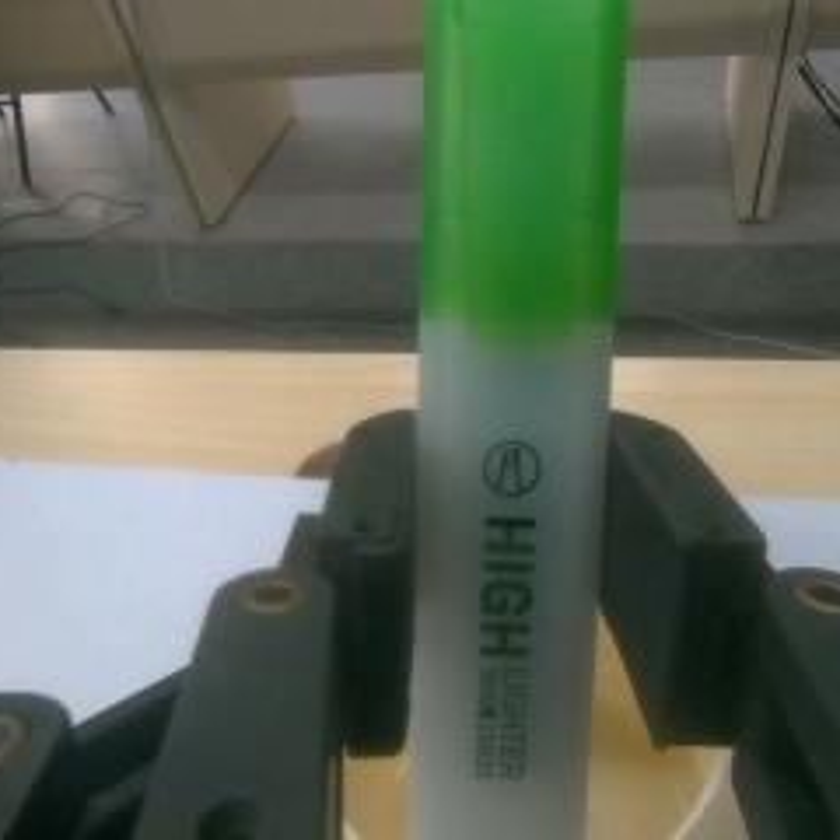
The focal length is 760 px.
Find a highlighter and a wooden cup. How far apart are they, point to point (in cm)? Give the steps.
Highlighter: pixel (519, 435), depth ≈ 8.6 cm
Wooden cup: pixel (677, 796), depth ≈ 21.4 cm
Difference across the image ≈ 12.0 cm
Depth difference = 21.4 - 8.6 = 12.8 cm
Total distance = √(difference across the image² + depth difference²) = √(12.0² + 12.8²) = 17.5 cm
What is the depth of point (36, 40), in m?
1.437
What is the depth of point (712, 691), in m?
0.075
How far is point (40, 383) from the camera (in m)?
0.413
